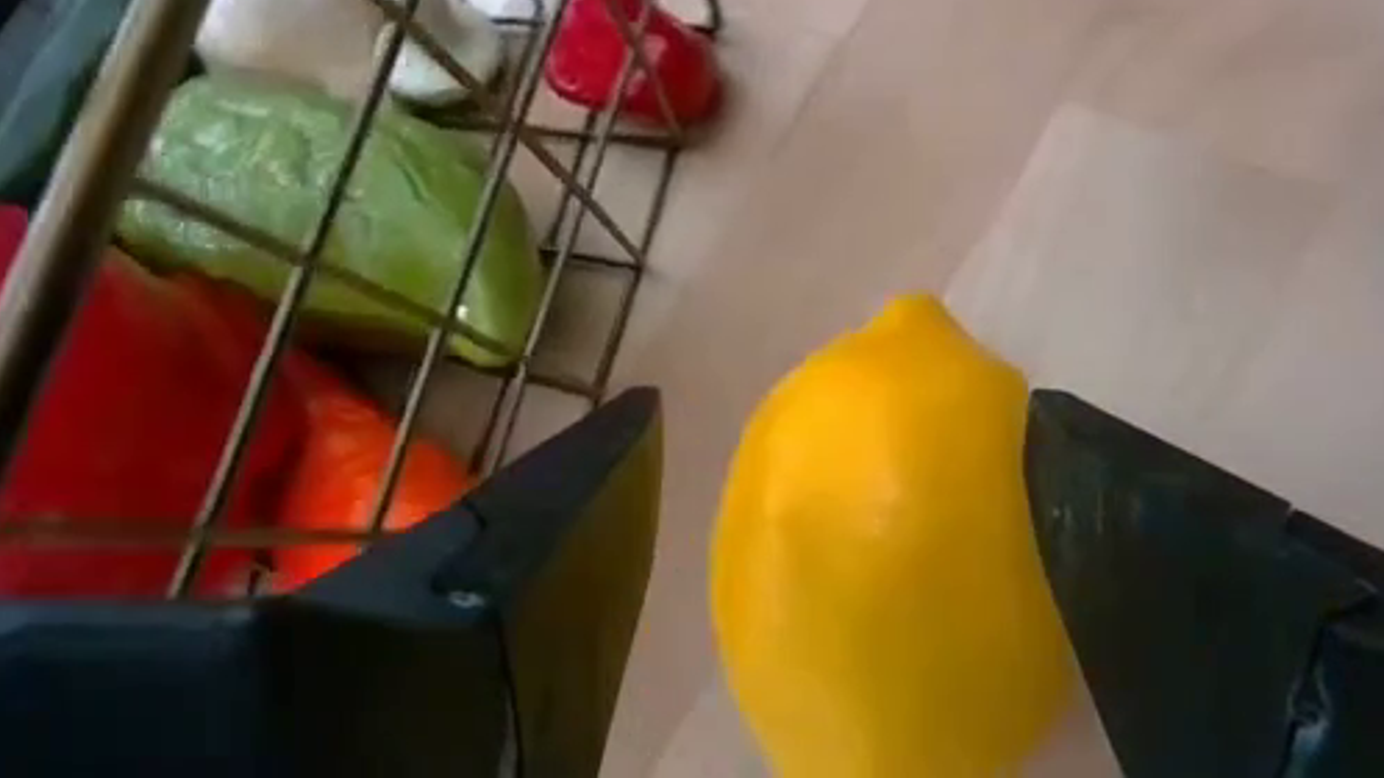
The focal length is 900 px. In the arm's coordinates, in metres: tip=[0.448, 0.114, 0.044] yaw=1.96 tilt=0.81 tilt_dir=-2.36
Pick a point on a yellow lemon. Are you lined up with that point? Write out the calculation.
Yellow lemon: pixel (896, 529)
Spot straight below the gripper: (830, 444)
Offset right in the picture ≈ 0.007 m
Offset up in the picture ≈ -0.010 m
Picture right, in the arm's axes = (cos(yaw), sin(yaw)) = (cos(1.96), sin(1.96)) = (-0.379, 0.925)
Picture up, in the arm's axes = (-sin(yaw), cos(yaw)) = (-0.925, -0.379)
Move = offset right · picture right + offset up · picture up = 0.007 · (-0.379, 0.925) + (-0.010) · (-0.925, -0.379) = (0.007, 0.010) m
New position = tip + move = (0.448, 0.114) + (0.007, 0.010) = (0.455, 0.124) m
Length of the move = √(0.007² + 0.010²) = 0.012 m
Lined up (within 0.02 m)? 0.012 < 0.02, so yes
